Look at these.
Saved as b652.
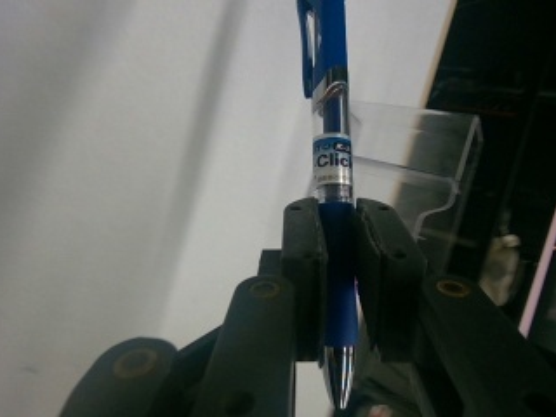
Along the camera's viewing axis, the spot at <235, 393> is 0.05 meters out.
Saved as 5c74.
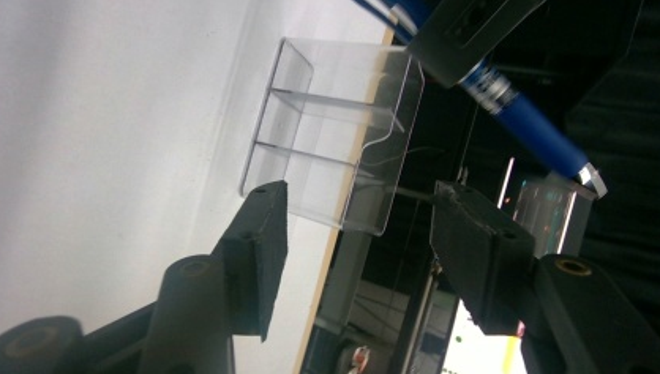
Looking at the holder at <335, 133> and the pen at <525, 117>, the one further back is the holder.
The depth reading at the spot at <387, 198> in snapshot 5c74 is 0.27 meters.
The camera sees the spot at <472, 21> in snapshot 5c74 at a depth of 0.11 meters.
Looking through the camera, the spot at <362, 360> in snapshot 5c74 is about 1.84 meters away.
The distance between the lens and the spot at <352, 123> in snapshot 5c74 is 0.23 meters.
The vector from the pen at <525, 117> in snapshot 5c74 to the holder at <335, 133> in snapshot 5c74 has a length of 0.12 meters.
